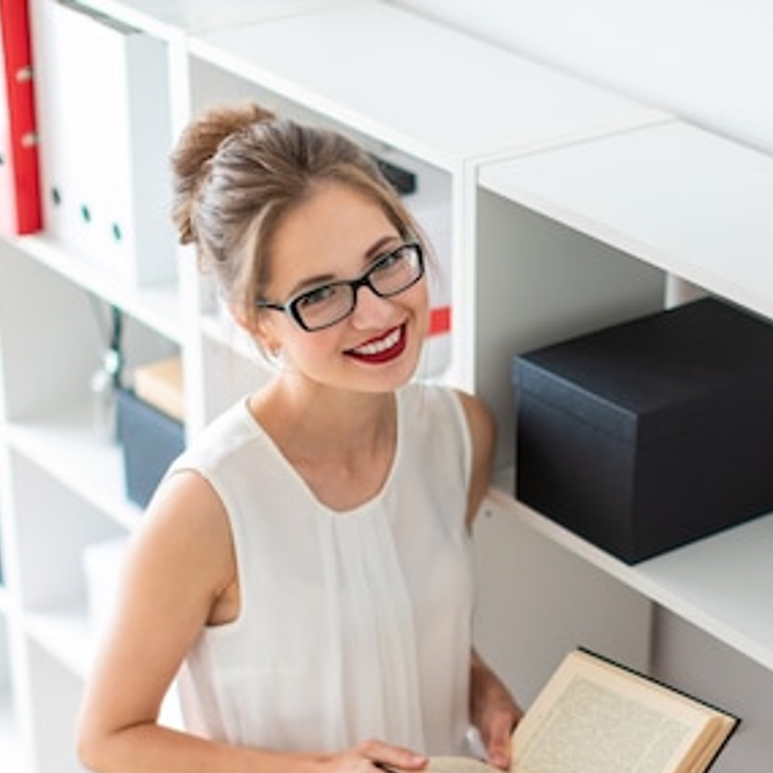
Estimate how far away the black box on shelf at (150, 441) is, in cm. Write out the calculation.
Endpoints: (132, 390), (139, 508)
Real span ≈ 15.2 cm
Span in the image = √((139 − 132)² + (508 − 390)²) = 118 px
Focal length ≈ 2260 px
Distance from the camera = focal length × real span ÷ span in the image = 2260 × 15.2 ÷ 118 = 291.1 cm
